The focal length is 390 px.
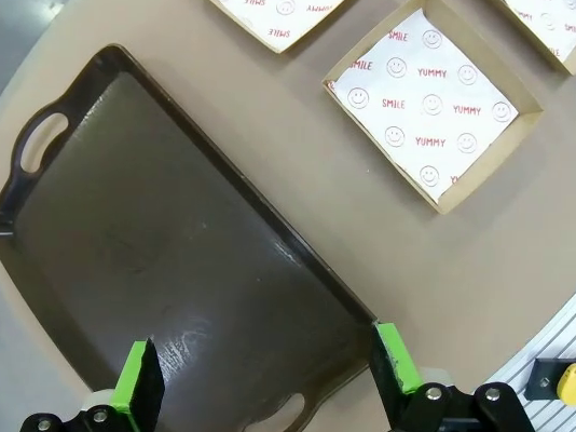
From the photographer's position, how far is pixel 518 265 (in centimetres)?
30.8

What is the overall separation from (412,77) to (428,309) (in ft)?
0.67

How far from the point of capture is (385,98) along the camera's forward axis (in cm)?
31.8

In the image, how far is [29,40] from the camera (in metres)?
1.16

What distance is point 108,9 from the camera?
0.36m

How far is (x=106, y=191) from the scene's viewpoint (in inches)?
14.40

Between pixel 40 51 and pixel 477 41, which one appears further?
pixel 40 51

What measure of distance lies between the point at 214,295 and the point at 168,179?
0.380 feet

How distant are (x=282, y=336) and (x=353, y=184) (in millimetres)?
150

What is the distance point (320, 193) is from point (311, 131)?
0.06 metres

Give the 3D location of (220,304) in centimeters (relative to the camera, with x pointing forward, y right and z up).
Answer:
(35.1, -6.2, -8.1)

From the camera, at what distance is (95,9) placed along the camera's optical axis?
363mm

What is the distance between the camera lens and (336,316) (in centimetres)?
33.5

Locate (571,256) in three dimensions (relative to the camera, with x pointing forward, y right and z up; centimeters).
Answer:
(29.8, 26.7, -3.7)

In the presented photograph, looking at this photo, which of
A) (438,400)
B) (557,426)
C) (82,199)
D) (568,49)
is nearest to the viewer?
(438,400)

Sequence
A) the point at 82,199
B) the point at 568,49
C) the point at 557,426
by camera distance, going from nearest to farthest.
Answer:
1. the point at 568,49
2. the point at 82,199
3. the point at 557,426

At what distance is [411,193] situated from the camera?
32.2 cm

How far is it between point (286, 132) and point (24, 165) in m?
0.31

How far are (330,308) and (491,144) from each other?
203mm

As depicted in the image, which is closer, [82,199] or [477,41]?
[477,41]

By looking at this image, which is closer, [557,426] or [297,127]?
[297,127]

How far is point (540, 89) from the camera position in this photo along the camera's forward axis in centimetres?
29.5

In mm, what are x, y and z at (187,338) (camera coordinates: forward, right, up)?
(359, -97, -119)
